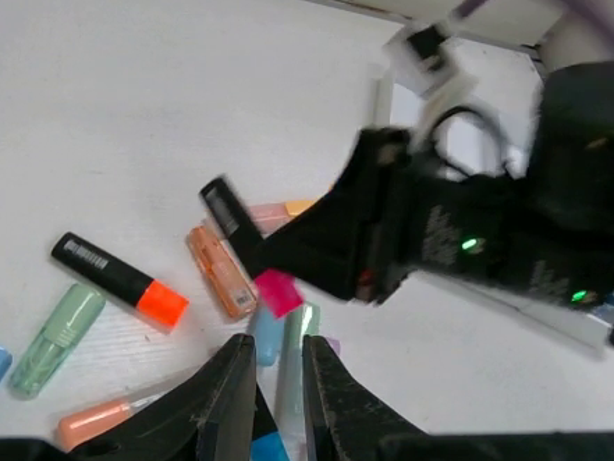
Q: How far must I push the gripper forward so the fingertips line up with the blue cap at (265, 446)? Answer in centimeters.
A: 7.7
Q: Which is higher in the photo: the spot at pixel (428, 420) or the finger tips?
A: the finger tips
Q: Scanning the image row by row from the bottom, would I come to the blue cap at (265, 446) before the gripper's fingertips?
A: yes
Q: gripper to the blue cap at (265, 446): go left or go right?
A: left
